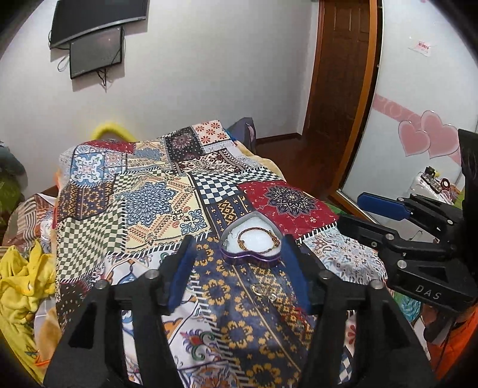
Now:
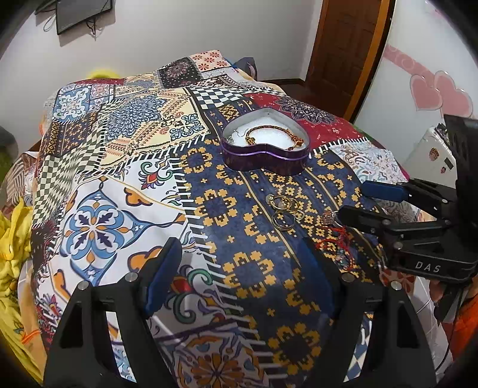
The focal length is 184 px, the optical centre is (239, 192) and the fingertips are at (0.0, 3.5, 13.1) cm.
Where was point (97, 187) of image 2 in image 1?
[128, 270]
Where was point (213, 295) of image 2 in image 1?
[214, 345]
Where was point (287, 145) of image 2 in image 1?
[268, 246]
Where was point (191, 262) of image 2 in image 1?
[201, 327]
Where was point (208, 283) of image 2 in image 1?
[212, 339]
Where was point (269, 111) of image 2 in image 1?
[256, 214]
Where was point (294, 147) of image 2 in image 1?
[273, 248]
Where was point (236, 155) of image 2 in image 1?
[230, 257]
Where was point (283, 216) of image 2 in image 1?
[261, 298]
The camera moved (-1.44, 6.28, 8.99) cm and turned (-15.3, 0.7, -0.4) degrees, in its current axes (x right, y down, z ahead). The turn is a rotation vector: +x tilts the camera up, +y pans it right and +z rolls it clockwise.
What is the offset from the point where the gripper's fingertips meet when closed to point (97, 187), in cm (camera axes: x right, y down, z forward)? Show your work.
Same point in image 1: (128, 270)
Lens distortion: too large to triangulate
Estimated depth: about 16.7 cm
Right of the camera: about -16.6 cm
Down from the camera: about -0.6 cm
Offset = (right, down, depth) - fingertips = (-16.6, -0.6, 16.7) - (0.0, 3.5, 13.1) = (-16.6, -4.1, 3.6) cm
Between the fingers? no
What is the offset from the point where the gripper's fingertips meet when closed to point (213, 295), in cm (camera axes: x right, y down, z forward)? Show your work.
Same point in image 1: (214, 345)
Lens distortion: too large to triangulate
Estimated depth: about 11.2 cm
Right of the camera: about -1.8 cm
Down from the camera: about 7.1 cm
Offset = (right, down, depth) - fingertips = (-1.8, 7.1, 11.2) - (0.0, 3.5, 13.1) = (-1.8, 3.6, -1.9) cm
Between the fingers? no
